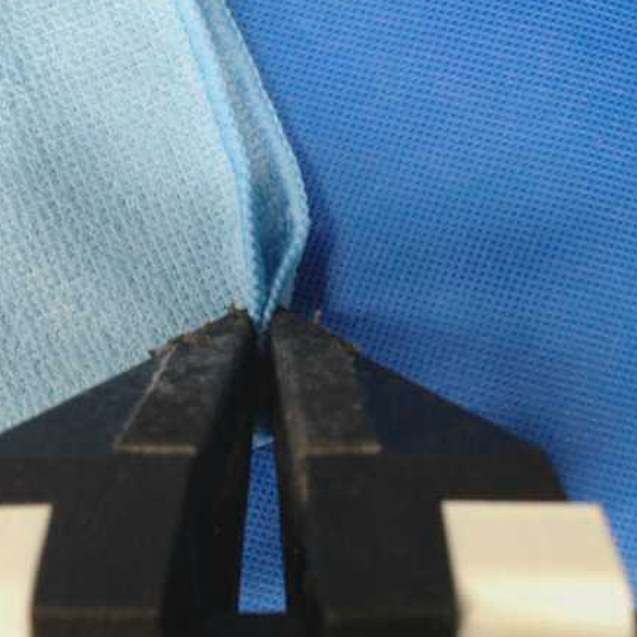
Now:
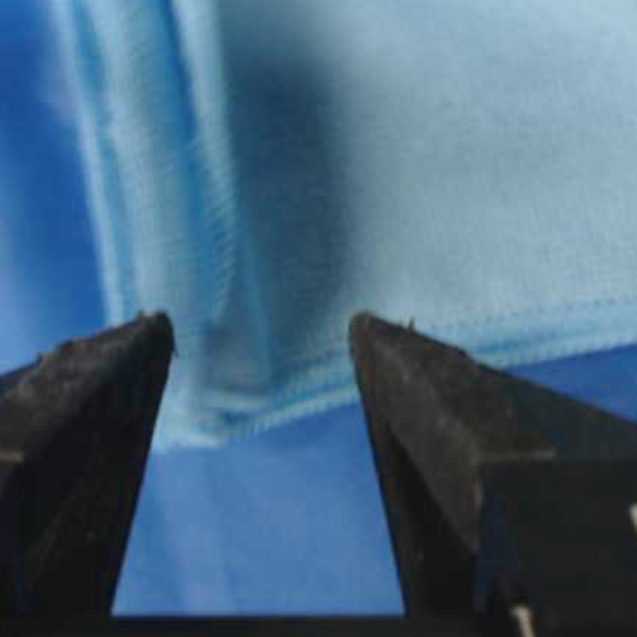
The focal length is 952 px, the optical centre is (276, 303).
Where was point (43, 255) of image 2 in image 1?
out of view
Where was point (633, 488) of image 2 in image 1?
on the gripper
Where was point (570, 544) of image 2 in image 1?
on the gripper
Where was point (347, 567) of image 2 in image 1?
out of view
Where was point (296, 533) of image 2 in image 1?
out of view
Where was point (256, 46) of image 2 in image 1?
out of view
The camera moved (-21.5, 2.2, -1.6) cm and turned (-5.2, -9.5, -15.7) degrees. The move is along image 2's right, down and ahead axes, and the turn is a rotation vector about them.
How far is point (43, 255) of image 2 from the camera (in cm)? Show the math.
In image 1: out of view, so can't triangulate
Estimated depth ≈ 20.8 cm
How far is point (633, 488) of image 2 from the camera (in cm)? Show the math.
In image 1: it moves with the camera, so can't triangulate
Estimated depth ≈ 8.3 cm
